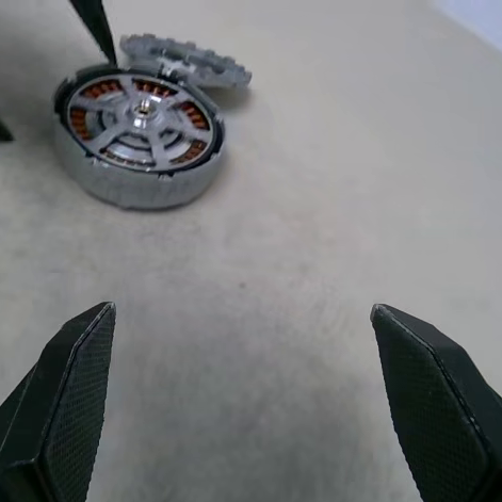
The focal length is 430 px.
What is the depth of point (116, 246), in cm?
19.5
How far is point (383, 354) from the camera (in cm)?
10.1
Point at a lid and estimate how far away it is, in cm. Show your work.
Pixel: (185, 52)
Endpoints: (121, 40), (249, 82)
Size in the image = √((249 - 121)² + (82 - 40)²) = 135 px
Physical size ≈ 8.8 cm
Depth = focal length · physical size / size in the image = 430 · 8.8 / 135 = 28.0 cm
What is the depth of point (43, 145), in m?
0.223
